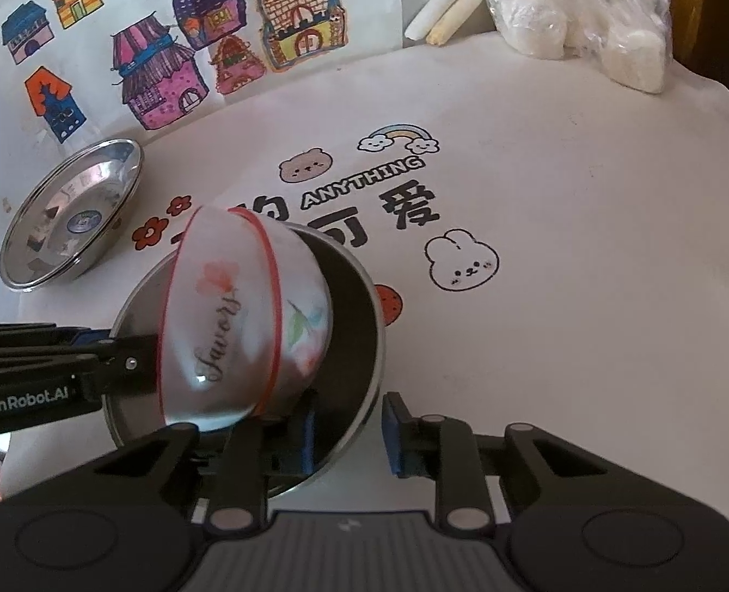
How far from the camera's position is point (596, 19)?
0.265m

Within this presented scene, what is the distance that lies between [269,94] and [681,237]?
36.5 cm

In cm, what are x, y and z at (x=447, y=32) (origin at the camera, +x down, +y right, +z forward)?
(-26.8, 8.7, 34.1)

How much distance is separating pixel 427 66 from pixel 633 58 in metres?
0.205

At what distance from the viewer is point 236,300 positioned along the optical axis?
103mm

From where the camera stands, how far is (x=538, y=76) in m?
0.315

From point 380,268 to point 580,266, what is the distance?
0.116 m

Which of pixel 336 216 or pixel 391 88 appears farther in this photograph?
pixel 391 88

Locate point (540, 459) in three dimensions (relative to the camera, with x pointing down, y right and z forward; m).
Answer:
(0.033, 0.036, 0.071)

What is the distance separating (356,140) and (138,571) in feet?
0.968

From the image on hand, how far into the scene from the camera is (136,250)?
0.261 m

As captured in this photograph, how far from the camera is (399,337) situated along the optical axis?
0.201 metres

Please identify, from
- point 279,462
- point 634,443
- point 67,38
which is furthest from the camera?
point 67,38

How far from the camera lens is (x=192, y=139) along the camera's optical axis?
0.326m

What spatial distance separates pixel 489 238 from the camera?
0.225 metres

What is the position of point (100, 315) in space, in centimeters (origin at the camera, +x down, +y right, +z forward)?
(1.3, -18.0, 23.4)

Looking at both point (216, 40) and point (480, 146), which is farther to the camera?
point (216, 40)

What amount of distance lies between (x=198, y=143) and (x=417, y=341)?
26.4 centimetres

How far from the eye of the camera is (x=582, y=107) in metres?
0.286

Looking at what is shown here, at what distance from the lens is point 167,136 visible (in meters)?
0.339

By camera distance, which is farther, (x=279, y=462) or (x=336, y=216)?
(x=336, y=216)

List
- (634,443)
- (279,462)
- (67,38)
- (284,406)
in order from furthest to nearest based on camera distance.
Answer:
(67,38)
(634,443)
(284,406)
(279,462)

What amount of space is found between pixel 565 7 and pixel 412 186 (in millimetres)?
260
